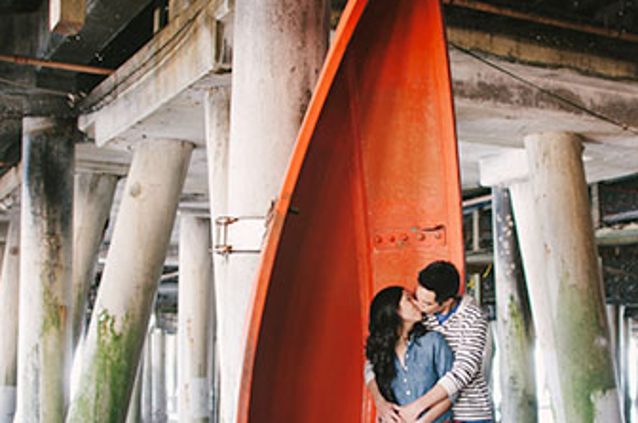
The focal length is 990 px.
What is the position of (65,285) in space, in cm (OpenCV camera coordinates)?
(-242, 73, 997)

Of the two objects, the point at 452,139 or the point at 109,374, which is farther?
the point at 109,374

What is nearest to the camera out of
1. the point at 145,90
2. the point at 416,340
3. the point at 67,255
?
the point at 416,340

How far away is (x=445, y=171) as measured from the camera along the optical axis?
5.19 metres

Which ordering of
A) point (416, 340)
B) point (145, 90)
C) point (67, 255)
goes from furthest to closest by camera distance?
point (67, 255) → point (145, 90) → point (416, 340)

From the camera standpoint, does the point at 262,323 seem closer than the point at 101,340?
Yes

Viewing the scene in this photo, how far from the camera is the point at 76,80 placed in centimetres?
999

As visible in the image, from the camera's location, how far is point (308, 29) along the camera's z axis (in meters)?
5.42

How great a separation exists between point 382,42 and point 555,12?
3.79 metres

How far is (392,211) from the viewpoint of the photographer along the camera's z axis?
17.0ft

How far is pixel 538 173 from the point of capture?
9.23 metres

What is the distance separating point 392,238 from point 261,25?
4.34 ft

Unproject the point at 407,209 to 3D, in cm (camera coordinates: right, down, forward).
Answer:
(47, -1, 518)

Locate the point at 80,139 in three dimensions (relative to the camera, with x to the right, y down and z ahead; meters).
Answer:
(-2.36, -0.71, 10.43)

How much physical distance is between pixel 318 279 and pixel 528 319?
8.53 metres

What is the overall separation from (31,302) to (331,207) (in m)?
5.56

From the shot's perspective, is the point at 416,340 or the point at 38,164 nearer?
the point at 416,340

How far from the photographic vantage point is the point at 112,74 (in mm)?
9652

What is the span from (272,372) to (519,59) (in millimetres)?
4638

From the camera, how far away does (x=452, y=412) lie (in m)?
4.55

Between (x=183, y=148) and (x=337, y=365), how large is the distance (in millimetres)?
4774

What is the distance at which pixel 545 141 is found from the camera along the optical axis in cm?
920

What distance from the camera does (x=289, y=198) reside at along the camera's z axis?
467 cm
